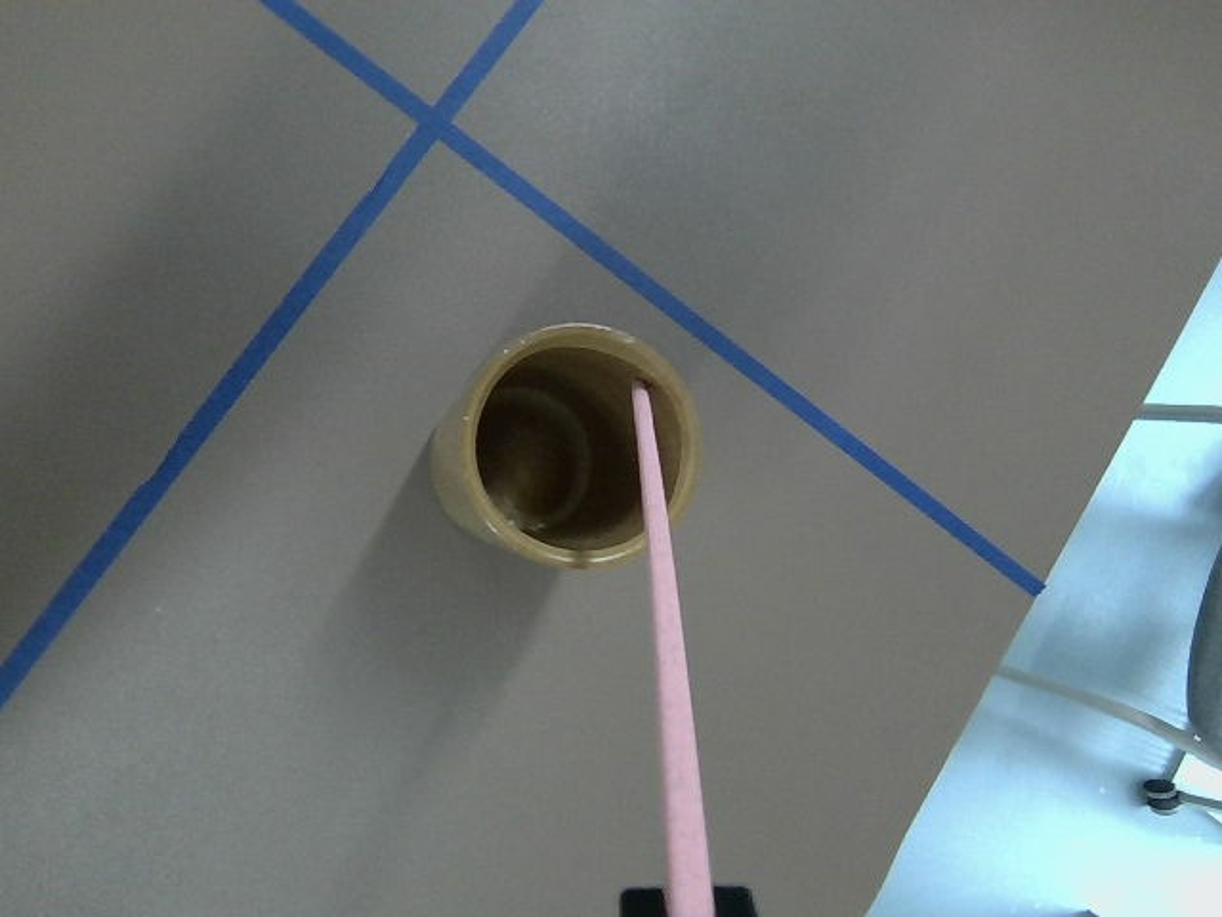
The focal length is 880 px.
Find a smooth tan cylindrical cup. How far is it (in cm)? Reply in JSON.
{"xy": [531, 459], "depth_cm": 40.9}
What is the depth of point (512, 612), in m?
0.412
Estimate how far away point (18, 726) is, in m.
0.357
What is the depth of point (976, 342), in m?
0.482
